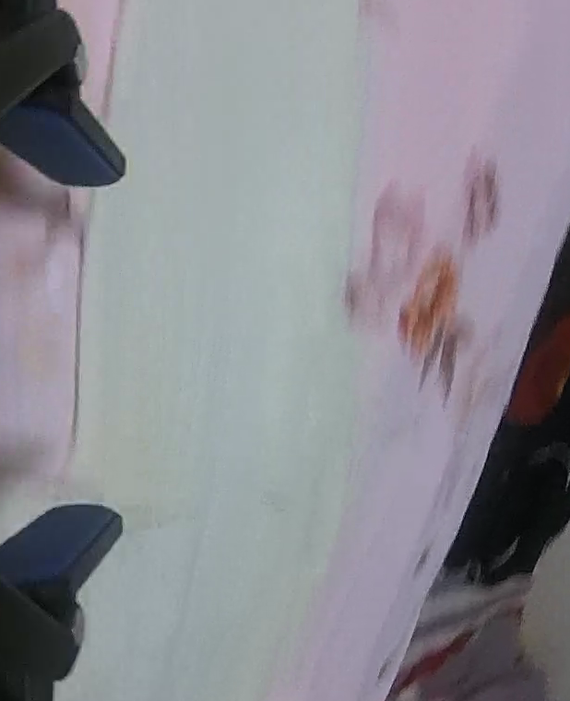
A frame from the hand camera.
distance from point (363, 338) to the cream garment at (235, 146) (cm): 12.2
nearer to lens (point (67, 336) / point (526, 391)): point (67, 336)
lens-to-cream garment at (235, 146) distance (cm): 24.4
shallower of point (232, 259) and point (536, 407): point (232, 259)
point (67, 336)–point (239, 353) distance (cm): 7.8
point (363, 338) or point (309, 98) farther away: point (363, 338)
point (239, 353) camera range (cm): 27.6
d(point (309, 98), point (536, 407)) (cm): 95.3
